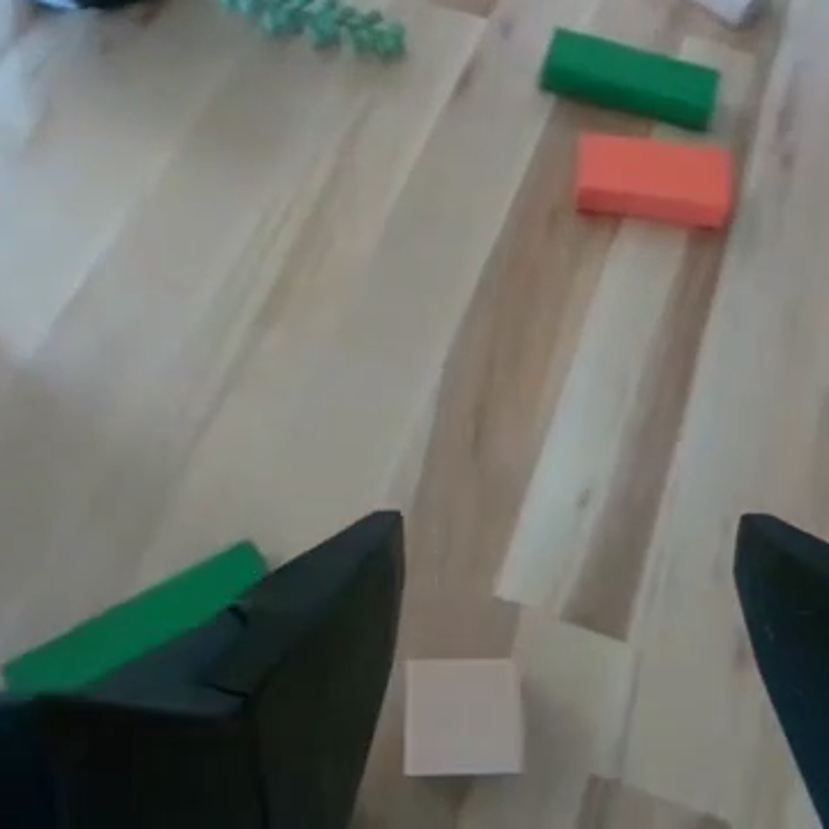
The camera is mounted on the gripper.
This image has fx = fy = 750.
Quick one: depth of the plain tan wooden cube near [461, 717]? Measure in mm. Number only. 211
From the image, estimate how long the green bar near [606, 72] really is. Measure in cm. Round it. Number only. 7
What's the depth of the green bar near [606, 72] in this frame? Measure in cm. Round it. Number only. 32
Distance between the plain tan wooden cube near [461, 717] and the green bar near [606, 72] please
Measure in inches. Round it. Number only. 10
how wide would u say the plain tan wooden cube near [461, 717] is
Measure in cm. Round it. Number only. 3
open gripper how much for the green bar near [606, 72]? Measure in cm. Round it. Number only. 3
